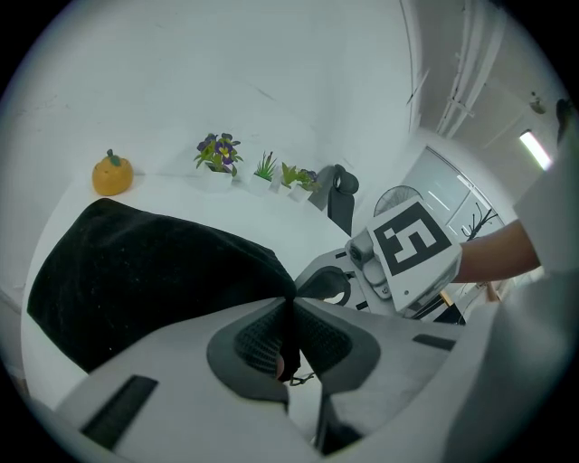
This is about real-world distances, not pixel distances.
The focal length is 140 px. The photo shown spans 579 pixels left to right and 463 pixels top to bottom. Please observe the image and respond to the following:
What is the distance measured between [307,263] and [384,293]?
0.222 metres

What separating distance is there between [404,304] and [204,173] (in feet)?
1.391

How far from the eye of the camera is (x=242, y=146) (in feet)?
1.311

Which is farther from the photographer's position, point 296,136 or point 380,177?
point 380,177

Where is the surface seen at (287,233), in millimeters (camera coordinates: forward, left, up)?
(380, 4, -8)

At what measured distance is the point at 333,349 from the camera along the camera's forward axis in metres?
0.063

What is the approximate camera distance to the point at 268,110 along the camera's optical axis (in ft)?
1.170

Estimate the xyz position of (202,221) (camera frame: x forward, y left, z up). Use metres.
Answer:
(0.260, 0.182, 0.021)

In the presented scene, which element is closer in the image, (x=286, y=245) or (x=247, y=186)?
(x=286, y=245)

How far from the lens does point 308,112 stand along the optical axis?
44.3 centimetres

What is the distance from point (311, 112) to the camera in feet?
1.467

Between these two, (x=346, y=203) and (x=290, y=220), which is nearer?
(x=290, y=220)

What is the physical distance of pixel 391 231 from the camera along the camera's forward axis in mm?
108

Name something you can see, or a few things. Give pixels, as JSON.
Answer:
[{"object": "black fabric", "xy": [288, 335]}]

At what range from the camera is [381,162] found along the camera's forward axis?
1338 millimetres

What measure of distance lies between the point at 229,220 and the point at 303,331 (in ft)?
0.920

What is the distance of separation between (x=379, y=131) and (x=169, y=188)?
1412 millimetres

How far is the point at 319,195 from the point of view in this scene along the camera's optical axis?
37.99 inches
